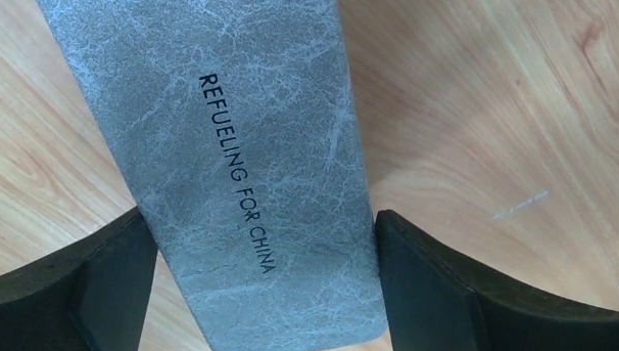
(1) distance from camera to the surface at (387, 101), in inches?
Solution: About 5.9in from the camera.
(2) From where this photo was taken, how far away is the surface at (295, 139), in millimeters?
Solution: About 111mm.
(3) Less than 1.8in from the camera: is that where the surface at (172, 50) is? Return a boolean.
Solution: False
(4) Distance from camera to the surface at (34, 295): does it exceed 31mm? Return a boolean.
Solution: True
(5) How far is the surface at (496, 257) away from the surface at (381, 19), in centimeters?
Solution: About 11.5cm.
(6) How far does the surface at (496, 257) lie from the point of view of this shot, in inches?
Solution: Roughly 7.6in from the viewpoint.
